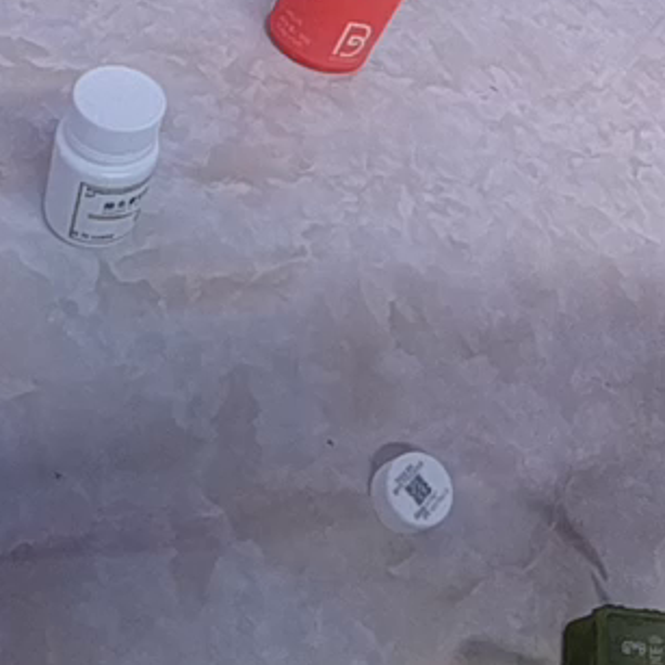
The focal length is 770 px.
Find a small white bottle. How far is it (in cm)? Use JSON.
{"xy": [107, 133], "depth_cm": 21.0}
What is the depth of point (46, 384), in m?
0.231
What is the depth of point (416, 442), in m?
0.266
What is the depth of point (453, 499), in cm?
26.1
